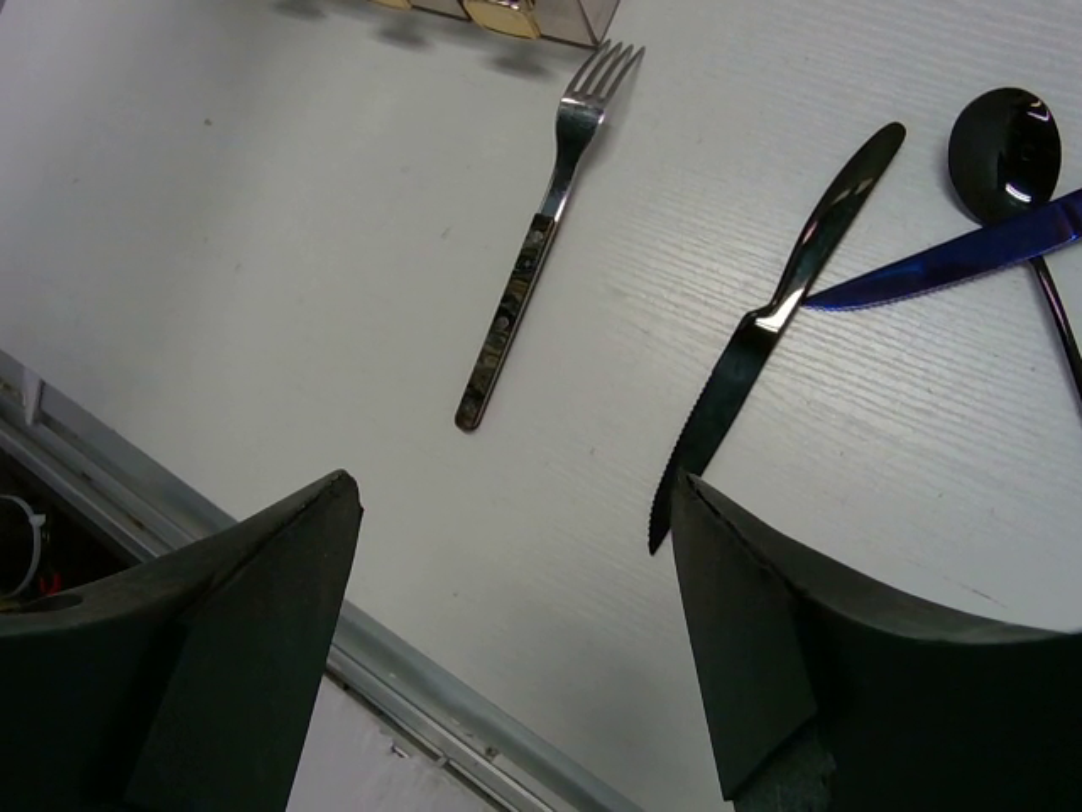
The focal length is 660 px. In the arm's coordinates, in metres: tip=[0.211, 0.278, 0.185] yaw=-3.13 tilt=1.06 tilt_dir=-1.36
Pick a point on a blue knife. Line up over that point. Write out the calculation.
Blue knife: pixel (1005, 244)
Going straight down, the gripper lands at: (653, 501)
Error right in the image ~ 0.147 m
Error up in the image ~ 0.103 m
Image right, in the arm's axes = (cos(yaw), sin(yaw)) = (cos(-3.13), sin(-3.13)) = (-1.000, -0.012)
Image up, in the arm's axes = (-sin(yaw), cos(yaw)) = (0.012, -1.000)
Move = error right * image right + error up * image up = 0.147 * (-1.000, -0.012) + 0.103 * (0.012, -1.000) = (-0.146, -0.105) m
Target = tip + move = (0.211, 0.278) + (-0.146, -0.105) = (0.065, 0.173) m
Length of the move = sqrt((-0.146)**2 + (-0.105)**2) = 0.180 m
Lined up to begin with (within 0.02 m)? 0.180 >= 0.02, so no
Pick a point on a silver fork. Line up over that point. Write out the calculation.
Silver fork: pixel (584, 102)
Going straight down, the gripper lands at: (653, 501)
Error right in the image ~ -0.026 m
Error up in the image ~ 0.192 m
Image right, in the arm's axes = (cos(yaw), sin(yaw)) = (cos(-3.13), sin(-3.13)) = (-1.000, -0.012)
Image up, in the arm's axes = (-sin(yaw), cos(yaw)) = (0.012, -1.000)
Move = error right * image right + error up * image up = -0.026 * (-1.000, -0.012) + 0.192 * (0.012, -1.000) = (0.028, -0.192) m
Target = tip + move = (0.211, 0.278) + (0.028, -0.192) = (0.239, 0.086) m
Length of the move = sqrt(0.028**2 + (-0.192)**2) = 0.194 m
Lined up to begin with (within 0.02 m)? 0.194 >= 0.02, so no
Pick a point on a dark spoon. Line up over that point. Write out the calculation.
Dark spoon: pixel (1005, 156)
Going straight down, the gripper lands at: (653, 501)
Error right in the image ~ 0.146 m
Error up in the image ~ 0.134 m
Image right, in the arm's axes = (cos(yaw), sin(yaw)) = (cos(-3.13), sin(-3.13)) = (-1.000, -0.012)
Image up, in the arm's axes = (-sin(yaw), cos(yaw)) = (0.012, -1.000)
Move = error right * image right + error up * image up = 0.146 * (-1.000, -0.012) + 0.134 * (0.012, -1.000) = (-0.144, -0.136) m
Target = tip + move = (0.211, 0.278) + (-0.144, -0.136) = (0.067, 0.142) m
Length of the move = sqrt((-0.144)**2 + (-0.136)**2) = 0.198 m
Lined up to begin with (within 0.02 m)? 0.198 >= 0.02, so no
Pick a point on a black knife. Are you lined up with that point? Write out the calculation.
Black knife: pixel (737, 367)
Going straight down, the gripper lands at: (653, 501)
Error right in the image ~ 0.040 m
Error up in the image ~ 0.061 m
Image right, in the arm's axes = (cos(yaw), sin(yaw)) = (cos(-3.13), sin(-3.13)) = (-1.000, -0.012)
Image up, in the arm's axes = (-sin(yaw), cos(yaw)) = (0.012, -1.000)
Move = error right * image right + error up * image up = 0.040 * (-1.000, -0.012) + 0.061 * (0.012, -1.000) = (-0.039, -0.061) m
Target = tip + move = (0.211, 0.278) + (-0.039, -0.061) = (0.172, 0.217) m
Length of the move = sqrt((-0.039)**2 + (-0.061)**2) = 0.072 m
Lined up (within 0.02 m)? 0.072 >= 0.02, so no
